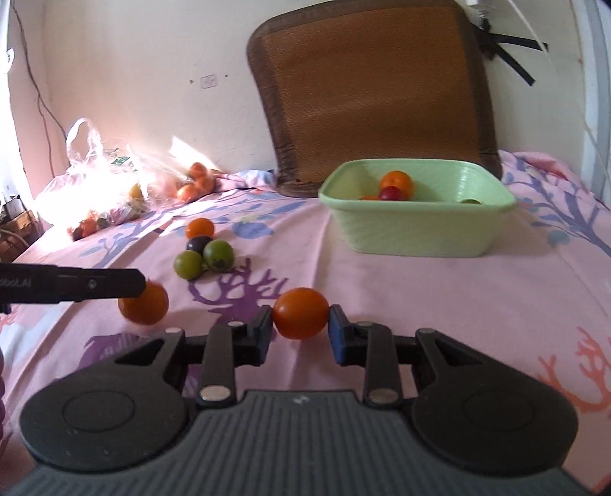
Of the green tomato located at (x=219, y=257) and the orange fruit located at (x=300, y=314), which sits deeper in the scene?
the green tomato
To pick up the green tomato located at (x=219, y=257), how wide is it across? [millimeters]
28mm
